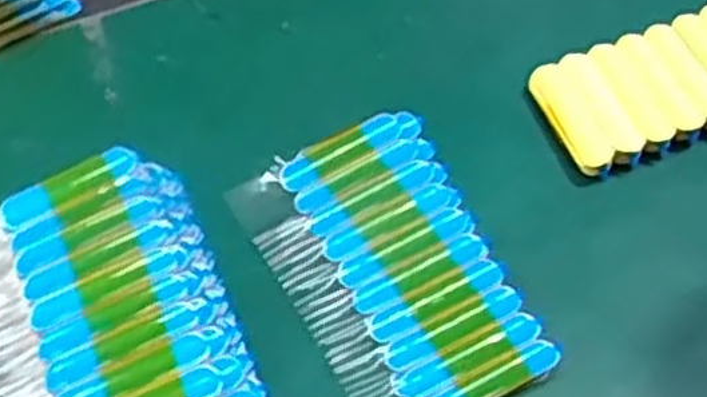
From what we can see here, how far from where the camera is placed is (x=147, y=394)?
38.6cm

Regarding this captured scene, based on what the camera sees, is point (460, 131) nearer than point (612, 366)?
No

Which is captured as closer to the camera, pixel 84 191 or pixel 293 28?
pixel 84 191

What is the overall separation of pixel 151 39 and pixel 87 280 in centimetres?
17.4

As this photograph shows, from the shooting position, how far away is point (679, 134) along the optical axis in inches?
18.27

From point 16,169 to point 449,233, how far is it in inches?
8.70

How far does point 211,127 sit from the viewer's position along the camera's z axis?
517 millimetres

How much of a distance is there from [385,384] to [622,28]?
0.22m

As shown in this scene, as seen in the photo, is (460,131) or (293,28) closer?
(460,131)

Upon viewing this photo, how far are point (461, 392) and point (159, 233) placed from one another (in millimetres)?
146

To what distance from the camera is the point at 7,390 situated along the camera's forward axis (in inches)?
16.14

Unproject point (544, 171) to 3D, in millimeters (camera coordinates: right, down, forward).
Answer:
(89, -13, 466)

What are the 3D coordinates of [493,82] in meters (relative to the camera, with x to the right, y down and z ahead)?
(0.069, -0.058, 0.496)

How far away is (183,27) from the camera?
1.824 feet

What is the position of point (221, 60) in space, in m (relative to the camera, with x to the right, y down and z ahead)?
(-0.069, -0.072, 0.541)

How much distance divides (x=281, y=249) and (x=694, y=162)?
195mm

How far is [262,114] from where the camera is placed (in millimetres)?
519

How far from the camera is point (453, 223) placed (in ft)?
1.50

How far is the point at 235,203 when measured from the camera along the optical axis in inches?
18.84

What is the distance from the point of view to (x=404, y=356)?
0.42 metres

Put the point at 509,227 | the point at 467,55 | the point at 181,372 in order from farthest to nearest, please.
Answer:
the point at 467,55, the point at 509,227, the point at 181,372

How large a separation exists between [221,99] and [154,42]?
0.06 metres

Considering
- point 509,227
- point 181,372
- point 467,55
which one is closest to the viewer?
point 181,372
